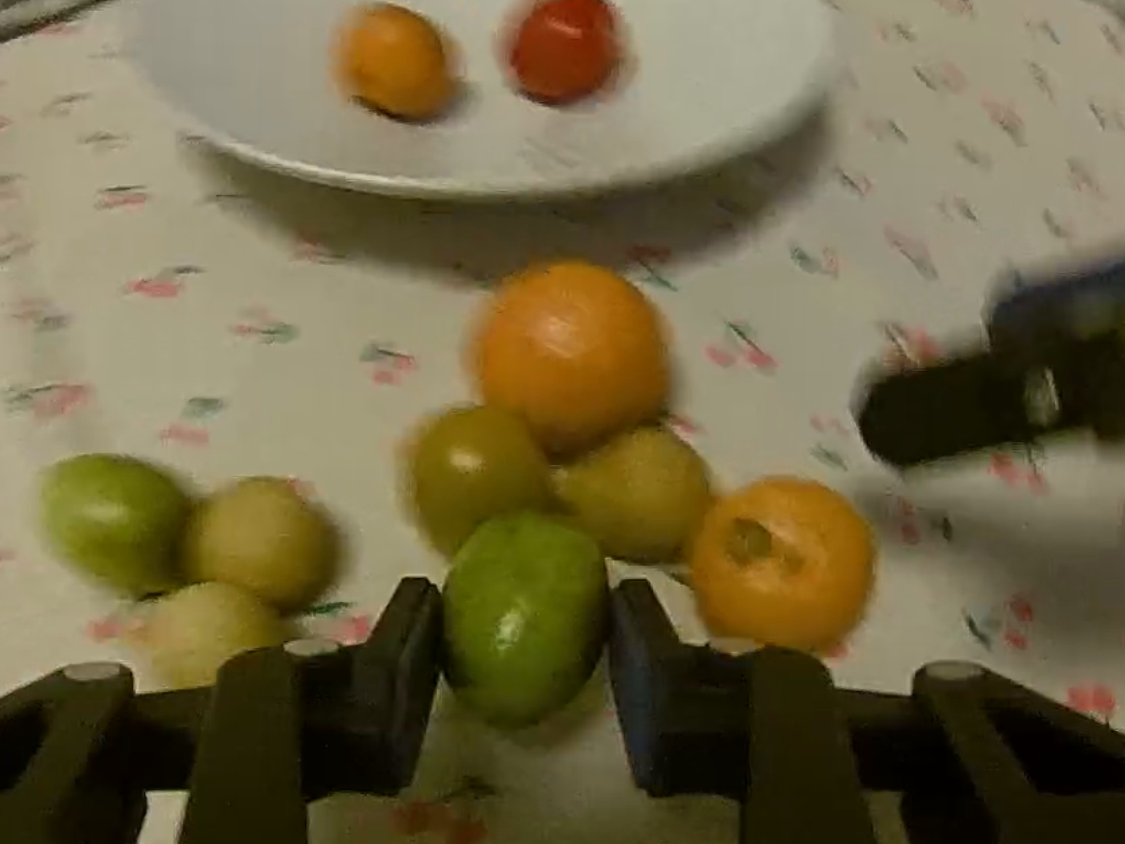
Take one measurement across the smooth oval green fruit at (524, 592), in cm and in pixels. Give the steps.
Real size ≈ 3.2 cm
Opposite edges: (524, 511), (524, 726)
Size in pixels = 726 - 511 = 215 px
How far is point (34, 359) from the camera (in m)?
0.233
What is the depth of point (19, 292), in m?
0.249
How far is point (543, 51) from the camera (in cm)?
29.4
